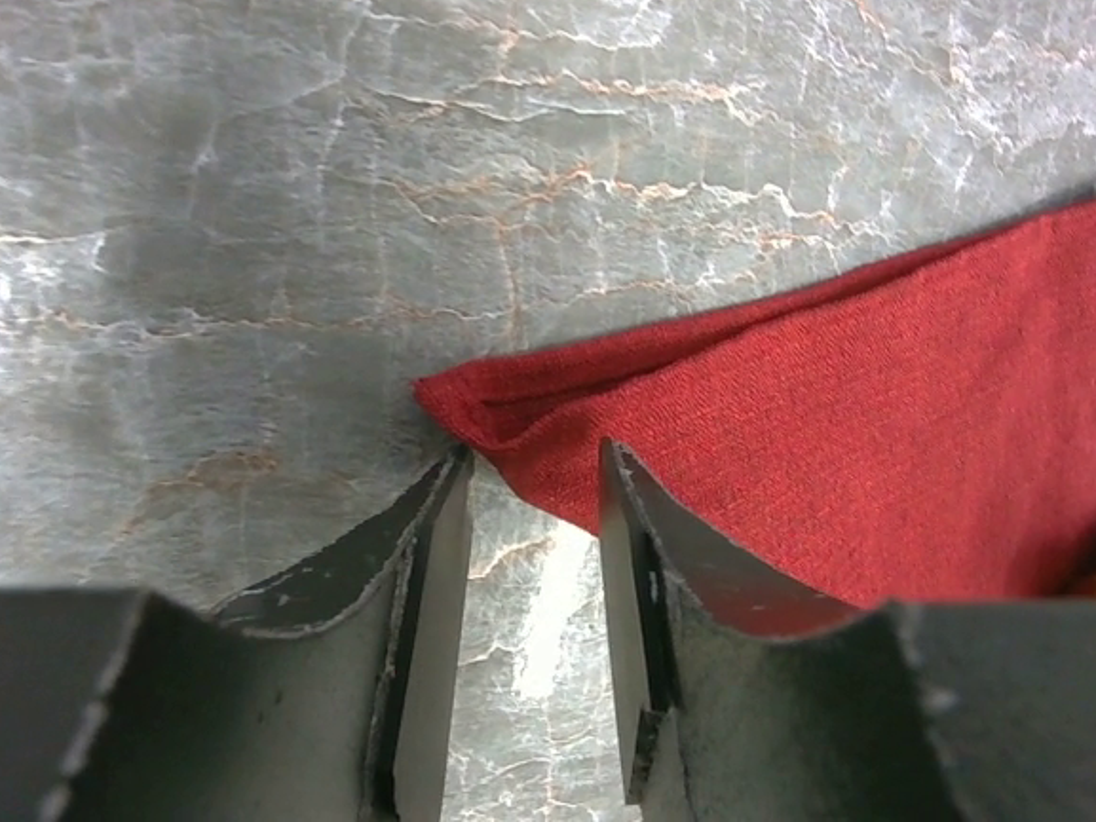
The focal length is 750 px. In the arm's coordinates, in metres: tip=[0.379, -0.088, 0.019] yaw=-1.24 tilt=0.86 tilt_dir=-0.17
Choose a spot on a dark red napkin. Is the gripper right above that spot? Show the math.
Dark red napkin: pixel (912, 424)
Where the gripper would land: (517, 454)
Error right in the image ≈ 0.137 m
Error up in the image ≈ -0.011 m, after correcting for the viewing angle (in raw pixels, the point is above the landing spot)
Image right, in the arm's axes = (cos(yaw), sin(yaw)) = (cos(-1.24), sin(-1.24)) = (0.325, -0.946)
Image up, in the arm's axes = (-sin(yaw), cos(yaw)) = (0.946, 0.325)
Move = error right × image right + error up × image up = 0.137 × (0.325, -0.946) + (-0.011) × (0.946, 0.325) = (0.034, -0.133) m
New position = tip + move = (0.379, -0.088) + (0.034, -0.133) = (0.413, -0.221) m
Distance to move = √(0.034² + (-0.133)²) = 0.137 m
Lined up (within 0.02 m)? 0.137 ≥ 0.02, so no
